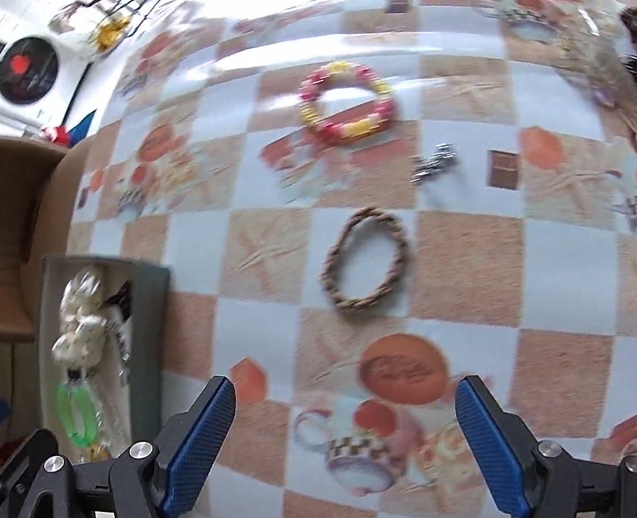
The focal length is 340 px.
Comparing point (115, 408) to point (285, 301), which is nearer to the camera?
point (285, 301)

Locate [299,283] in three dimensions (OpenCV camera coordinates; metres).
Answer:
(-0.012, 0.016, 0.212)

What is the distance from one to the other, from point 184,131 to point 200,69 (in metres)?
0.08

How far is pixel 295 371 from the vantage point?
0.667 ft

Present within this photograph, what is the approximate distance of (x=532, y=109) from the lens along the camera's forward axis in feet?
0.58

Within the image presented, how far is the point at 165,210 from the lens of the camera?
27.0cm

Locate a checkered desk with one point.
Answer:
(463, 270)

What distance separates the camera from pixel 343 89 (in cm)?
22.7

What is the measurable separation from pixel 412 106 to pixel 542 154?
9.2cm

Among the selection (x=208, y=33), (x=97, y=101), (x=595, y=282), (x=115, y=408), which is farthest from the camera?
(x=97, y=101)

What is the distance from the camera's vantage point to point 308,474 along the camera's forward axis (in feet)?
0.61

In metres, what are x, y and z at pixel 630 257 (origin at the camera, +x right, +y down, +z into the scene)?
(0.189, -0.007, 0.139)

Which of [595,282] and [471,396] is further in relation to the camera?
[595,282]

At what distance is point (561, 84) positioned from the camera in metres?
0.17

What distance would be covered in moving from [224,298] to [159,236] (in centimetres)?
9.3

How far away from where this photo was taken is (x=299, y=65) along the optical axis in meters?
0.25

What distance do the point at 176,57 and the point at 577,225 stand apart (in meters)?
0.41

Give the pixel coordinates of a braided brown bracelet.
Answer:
(365, 259)

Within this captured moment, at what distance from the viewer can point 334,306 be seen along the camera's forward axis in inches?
7.92
